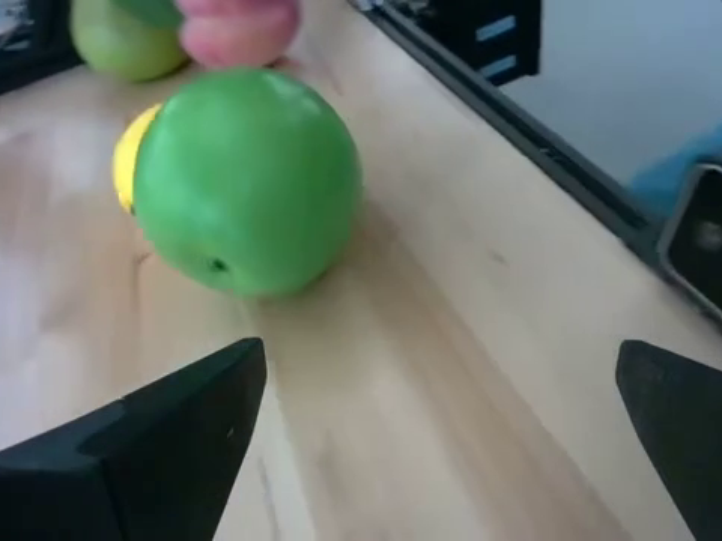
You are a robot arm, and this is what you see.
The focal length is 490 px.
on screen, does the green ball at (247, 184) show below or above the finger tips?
above
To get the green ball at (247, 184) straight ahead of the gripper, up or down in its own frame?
up
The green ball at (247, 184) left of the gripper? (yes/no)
yes
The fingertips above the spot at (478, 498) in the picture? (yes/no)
yes
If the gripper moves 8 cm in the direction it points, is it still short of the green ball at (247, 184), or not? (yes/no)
no
